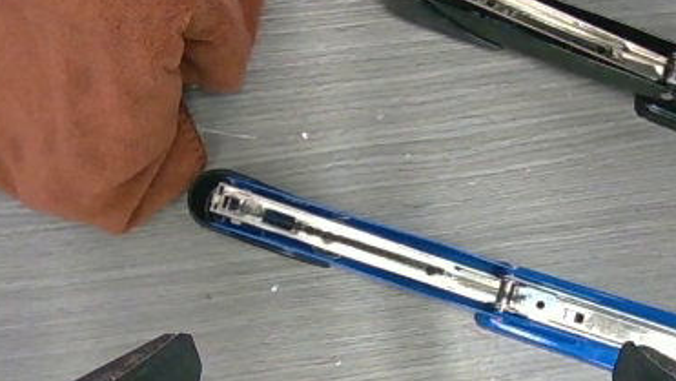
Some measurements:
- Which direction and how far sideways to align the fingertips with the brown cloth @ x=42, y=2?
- 130 mm left
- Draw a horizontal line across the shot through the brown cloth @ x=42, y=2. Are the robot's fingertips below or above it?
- below
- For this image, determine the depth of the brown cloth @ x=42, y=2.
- about 252 mm
